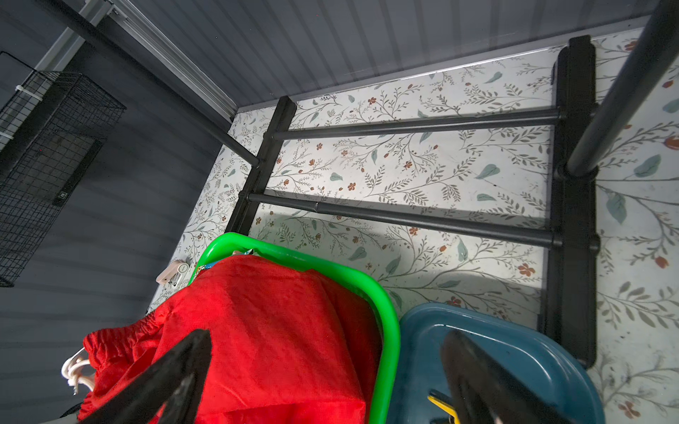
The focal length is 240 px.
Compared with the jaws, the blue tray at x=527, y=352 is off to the right.
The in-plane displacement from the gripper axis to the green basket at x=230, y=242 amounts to 18 centimeters to the left and 15 centimeters down.
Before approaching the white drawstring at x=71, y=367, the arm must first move 27 centimeters to the left and 16 centimeters down.
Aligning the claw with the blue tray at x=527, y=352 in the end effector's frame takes 21 centimeters to the right and 15 centimeters down.
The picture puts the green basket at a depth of 42 centimeters.
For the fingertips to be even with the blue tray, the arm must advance 10 centimeters.
